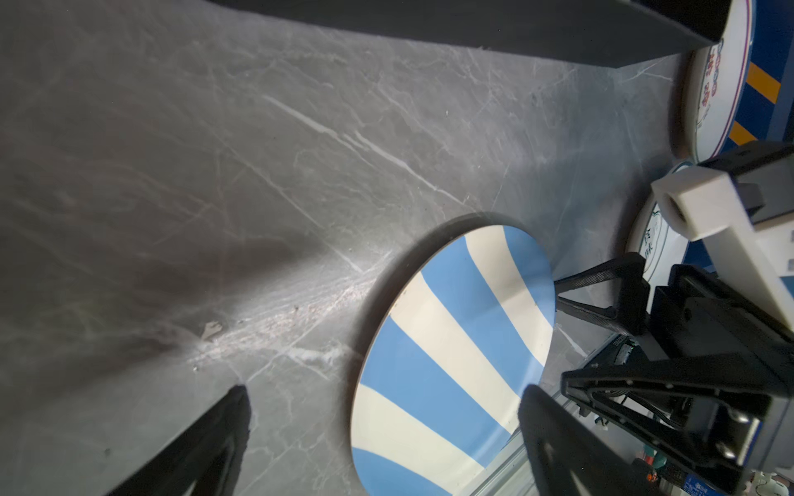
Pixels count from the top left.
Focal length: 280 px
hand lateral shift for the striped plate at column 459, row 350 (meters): 0.051 right
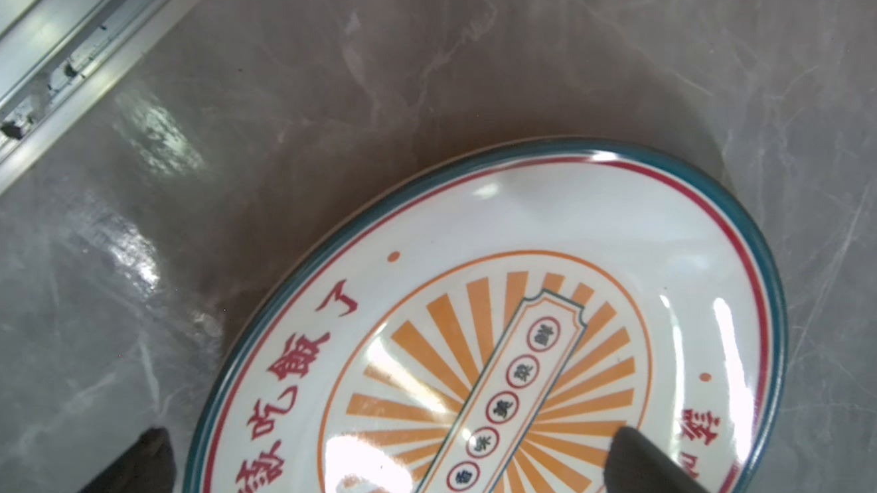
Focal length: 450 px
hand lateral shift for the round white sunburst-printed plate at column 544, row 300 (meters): 0.047 right
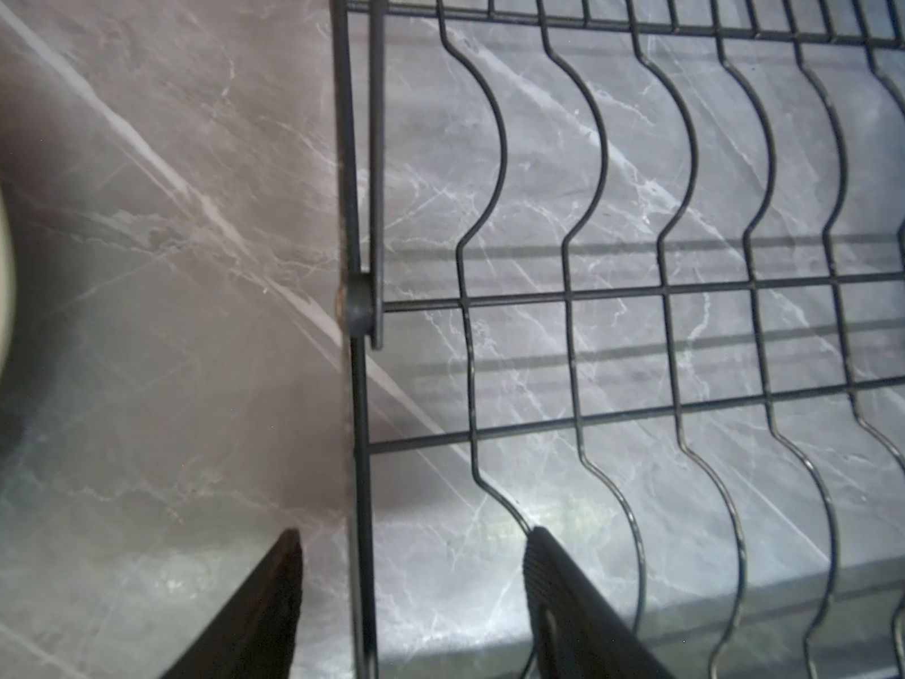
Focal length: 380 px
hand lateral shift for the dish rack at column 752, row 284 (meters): 0.143 right
